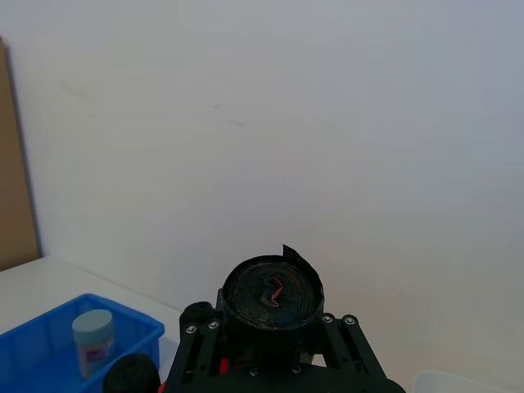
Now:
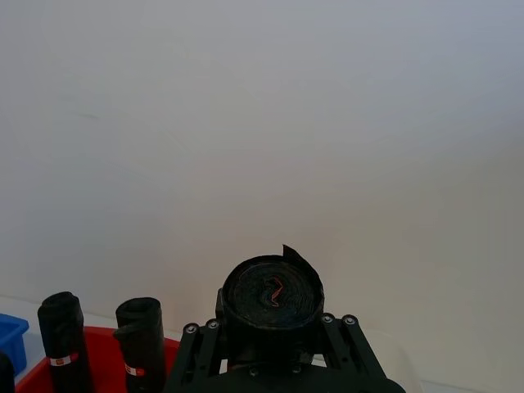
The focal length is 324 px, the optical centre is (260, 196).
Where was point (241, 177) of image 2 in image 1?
[406, 188]
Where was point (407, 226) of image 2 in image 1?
out of view
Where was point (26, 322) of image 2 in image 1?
[163, 326]
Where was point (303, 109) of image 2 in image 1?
[506, 99]
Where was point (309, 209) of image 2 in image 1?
[504, 234]
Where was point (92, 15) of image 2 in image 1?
[249, 17]
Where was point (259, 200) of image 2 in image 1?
[428, 218]
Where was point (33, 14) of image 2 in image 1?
[196, 25]
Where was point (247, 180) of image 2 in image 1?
[414, 192]
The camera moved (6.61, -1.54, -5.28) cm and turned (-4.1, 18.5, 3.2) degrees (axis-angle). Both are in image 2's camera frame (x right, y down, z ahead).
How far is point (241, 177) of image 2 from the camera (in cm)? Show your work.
Match in image 1: (406, 188)
Lens distortion: small
Corrected for the turn = (406, 188) rotated by (4.1, -18.5, -3.2) degrees = (292, 161)
Shift in x = 292 - 241 = 51 px
Pixels from centre = 292 - 260 = 32 px
Depth = (focal length × move right - pixels from centre × move ahead) / shift = (324 × 6.61 - 32 × (-5.28)) / 51 = (2141.64 - (-168.96)) / 51 = 2310.6 / 51 = 45.3 cm
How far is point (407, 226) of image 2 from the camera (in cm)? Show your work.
Match in image 1: out of view, so can't triangulate
Depth by eye ≈ 42.1 cm
